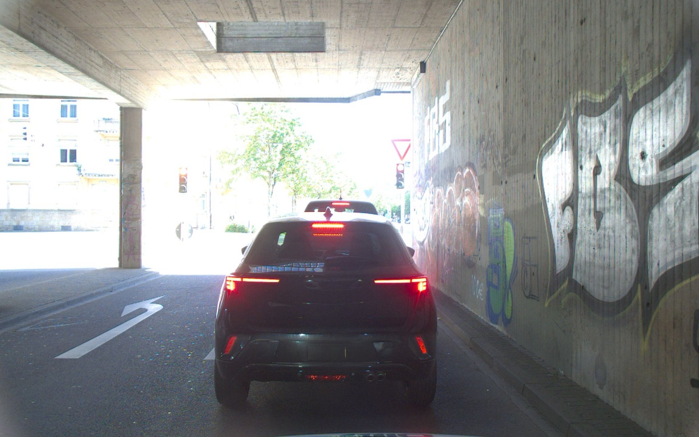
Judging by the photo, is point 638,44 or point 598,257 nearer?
point 638,44

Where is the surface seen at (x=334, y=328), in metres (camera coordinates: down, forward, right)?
(0.79, 4.29, -0.15)

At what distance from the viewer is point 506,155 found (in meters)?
7.42

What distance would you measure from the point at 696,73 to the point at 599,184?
1410 mm

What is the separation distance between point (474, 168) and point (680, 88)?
5414 millimetres

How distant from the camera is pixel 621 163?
4512 mm

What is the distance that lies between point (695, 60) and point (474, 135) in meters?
5.47

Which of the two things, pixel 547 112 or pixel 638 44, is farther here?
pixel 547 112

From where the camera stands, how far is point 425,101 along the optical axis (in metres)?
13.7

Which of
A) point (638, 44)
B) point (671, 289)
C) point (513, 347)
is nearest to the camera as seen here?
point (671, 289)

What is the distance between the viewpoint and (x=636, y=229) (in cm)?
432

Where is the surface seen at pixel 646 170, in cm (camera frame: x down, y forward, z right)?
(-30, 417, 206)

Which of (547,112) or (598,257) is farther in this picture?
(547,112)

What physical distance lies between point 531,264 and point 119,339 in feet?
16.2

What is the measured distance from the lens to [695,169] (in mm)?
3604

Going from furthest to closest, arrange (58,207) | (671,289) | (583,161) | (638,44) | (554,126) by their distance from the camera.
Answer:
(58,207) > (554,126) > (583,161) > (638,44) > (671,289)

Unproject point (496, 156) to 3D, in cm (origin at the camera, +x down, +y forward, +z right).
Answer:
(-75, 793, 190)

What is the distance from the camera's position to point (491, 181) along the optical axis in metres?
8.17

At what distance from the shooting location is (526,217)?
6726 millimetres

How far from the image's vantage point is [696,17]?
361cm

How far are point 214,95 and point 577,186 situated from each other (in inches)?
530

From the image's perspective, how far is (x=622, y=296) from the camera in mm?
4494

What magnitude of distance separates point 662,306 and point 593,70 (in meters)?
2.06
